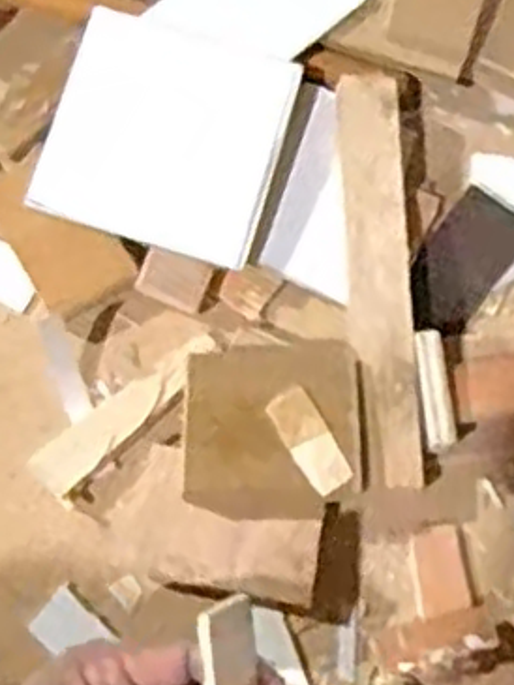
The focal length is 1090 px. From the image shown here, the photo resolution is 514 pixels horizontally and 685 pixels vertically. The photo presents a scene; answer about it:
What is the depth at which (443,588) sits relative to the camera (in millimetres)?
472

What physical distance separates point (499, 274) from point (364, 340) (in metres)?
0.081

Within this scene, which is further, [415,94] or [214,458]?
[415,94]

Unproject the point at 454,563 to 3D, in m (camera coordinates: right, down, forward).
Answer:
(0.082, 0.092, 0.475)

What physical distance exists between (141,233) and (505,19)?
0.206 meters

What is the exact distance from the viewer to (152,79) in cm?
49.2

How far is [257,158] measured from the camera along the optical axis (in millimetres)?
485

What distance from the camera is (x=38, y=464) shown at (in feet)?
1.529

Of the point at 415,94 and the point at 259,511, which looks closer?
the point at 259,511

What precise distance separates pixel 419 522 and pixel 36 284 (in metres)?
0.197

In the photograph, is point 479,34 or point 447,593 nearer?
point 447,593

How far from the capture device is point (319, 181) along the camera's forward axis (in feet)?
1.668

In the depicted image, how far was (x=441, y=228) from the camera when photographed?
20.07 inches

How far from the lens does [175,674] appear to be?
0.389m

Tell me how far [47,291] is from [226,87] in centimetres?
12.4

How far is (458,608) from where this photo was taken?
46.8 cm

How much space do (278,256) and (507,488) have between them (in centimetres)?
14.2

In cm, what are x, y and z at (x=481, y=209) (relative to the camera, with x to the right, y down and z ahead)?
(10.4, -6.2, 51.3)

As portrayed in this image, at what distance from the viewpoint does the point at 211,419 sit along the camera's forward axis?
0.447m

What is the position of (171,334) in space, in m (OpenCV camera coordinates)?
(-0.038, -0.004, 0.490)

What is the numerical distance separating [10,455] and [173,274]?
106mm
